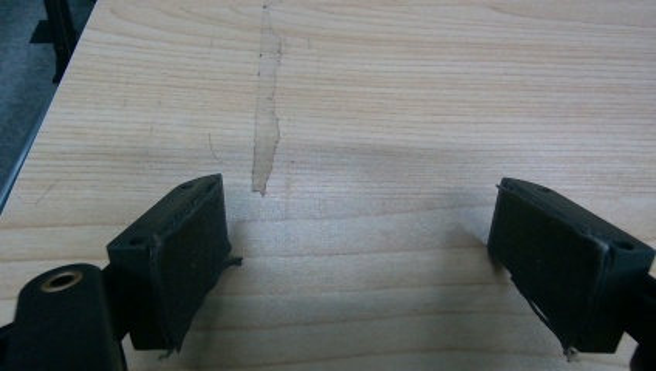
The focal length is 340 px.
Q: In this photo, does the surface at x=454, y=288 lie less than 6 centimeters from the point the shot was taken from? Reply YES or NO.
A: NO
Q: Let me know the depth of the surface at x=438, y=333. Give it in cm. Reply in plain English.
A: The depth is 9.8 centimeters.
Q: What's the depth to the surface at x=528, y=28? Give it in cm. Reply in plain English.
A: Roughly 17.3 centimeters.
